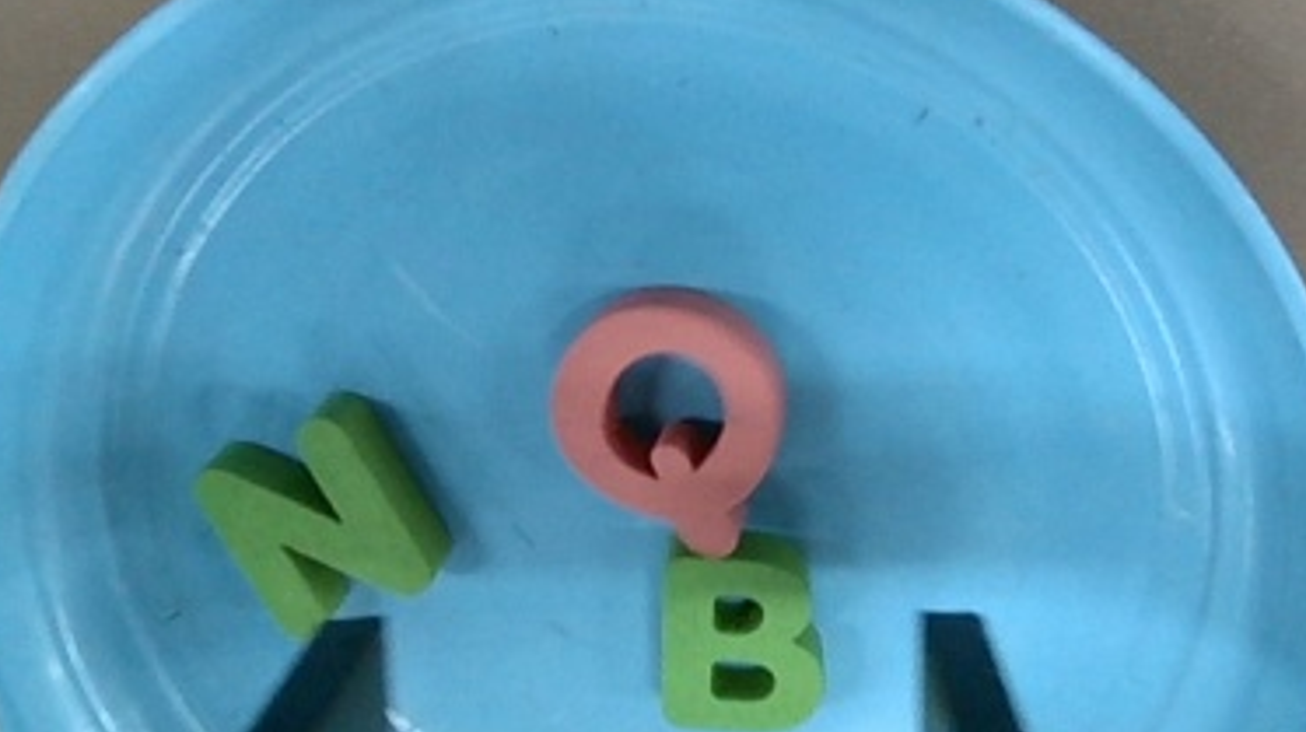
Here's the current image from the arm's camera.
Can the hand, opened 0.04 m, get around the green letter at 744,656? Write 1 for yes and 0 for no.
Answer: 1
How far does the blue plate at 463,113 lie from the point of view of this shot? (Unit: meters) Round it.
Answer: Around 0.18 m.
